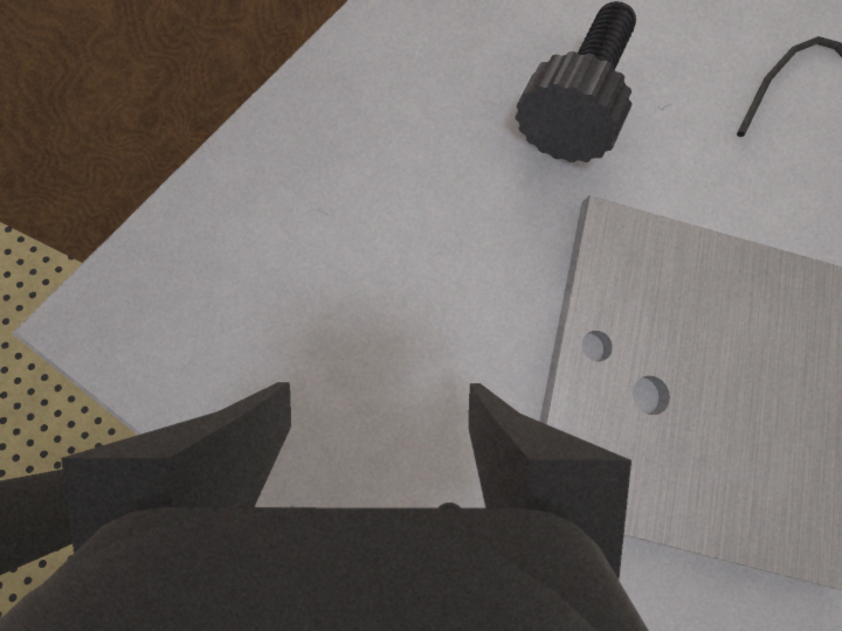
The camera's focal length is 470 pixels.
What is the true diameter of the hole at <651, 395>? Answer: 0.7 inches.
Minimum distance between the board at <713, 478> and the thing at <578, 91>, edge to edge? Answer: 0.7 inches.
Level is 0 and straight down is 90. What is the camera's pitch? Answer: 77 deg.
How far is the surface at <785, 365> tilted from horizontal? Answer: 0 deg.
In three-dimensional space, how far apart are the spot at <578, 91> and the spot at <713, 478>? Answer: 6.9 inches.
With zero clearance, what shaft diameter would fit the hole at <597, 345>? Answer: 0.6 inches.
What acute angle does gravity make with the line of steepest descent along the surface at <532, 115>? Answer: 0 deg.
